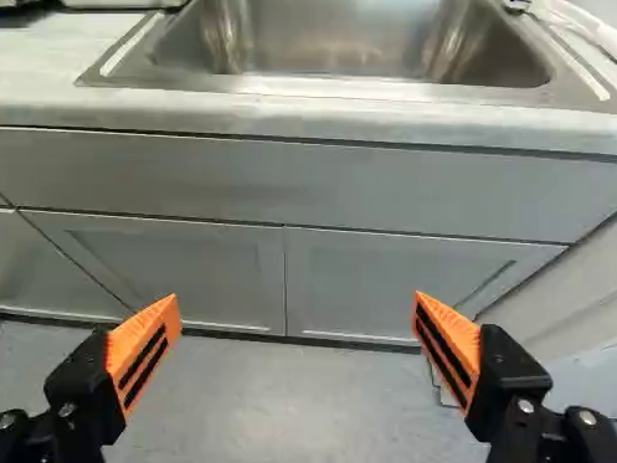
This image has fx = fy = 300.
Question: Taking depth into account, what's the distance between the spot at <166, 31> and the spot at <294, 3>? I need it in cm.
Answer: 33.1cm

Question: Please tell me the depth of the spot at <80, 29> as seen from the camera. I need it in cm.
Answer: 42.8cm

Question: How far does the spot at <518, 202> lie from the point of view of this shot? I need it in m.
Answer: 0.409m

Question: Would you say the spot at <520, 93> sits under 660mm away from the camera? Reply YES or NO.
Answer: YES

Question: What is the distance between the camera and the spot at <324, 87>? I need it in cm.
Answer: 33.7cm

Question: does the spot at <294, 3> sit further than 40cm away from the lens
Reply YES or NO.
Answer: YES

